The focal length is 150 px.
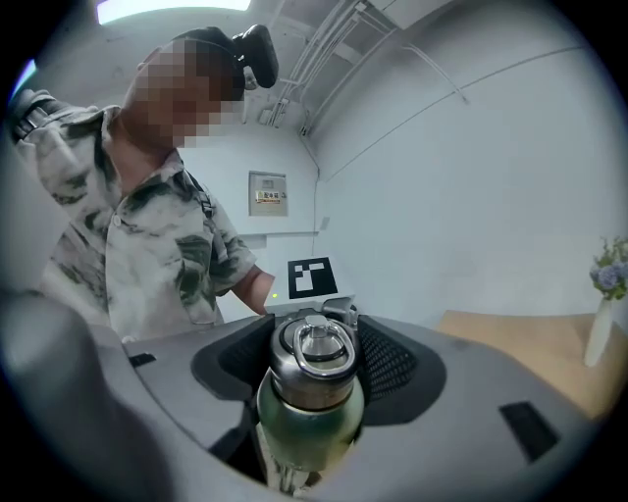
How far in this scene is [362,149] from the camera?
4.461ft

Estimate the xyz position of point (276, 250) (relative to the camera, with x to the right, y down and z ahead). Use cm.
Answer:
(-48.6, 6.1, 180.6)

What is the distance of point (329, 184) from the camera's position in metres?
1.88

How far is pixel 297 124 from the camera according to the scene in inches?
75.91

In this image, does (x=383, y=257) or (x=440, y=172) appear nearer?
(x=440, y=172)

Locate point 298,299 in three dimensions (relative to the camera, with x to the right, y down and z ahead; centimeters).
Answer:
(-1.7, 5.4, 14.4)

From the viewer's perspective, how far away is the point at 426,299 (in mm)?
905

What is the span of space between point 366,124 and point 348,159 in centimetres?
43.2

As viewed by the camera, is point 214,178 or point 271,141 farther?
point 271,141

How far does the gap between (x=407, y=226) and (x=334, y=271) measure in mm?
1117

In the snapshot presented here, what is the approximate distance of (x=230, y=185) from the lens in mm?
1559

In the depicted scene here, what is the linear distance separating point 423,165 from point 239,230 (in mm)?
1839

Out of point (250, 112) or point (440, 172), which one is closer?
point (440, 172)

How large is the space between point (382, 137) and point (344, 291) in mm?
1562

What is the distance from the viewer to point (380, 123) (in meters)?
1.13

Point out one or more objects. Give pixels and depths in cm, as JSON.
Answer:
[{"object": "lid", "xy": [312, 358], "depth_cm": 6.2}]

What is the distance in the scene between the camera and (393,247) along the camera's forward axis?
1150 mm

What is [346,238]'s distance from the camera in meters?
1.64
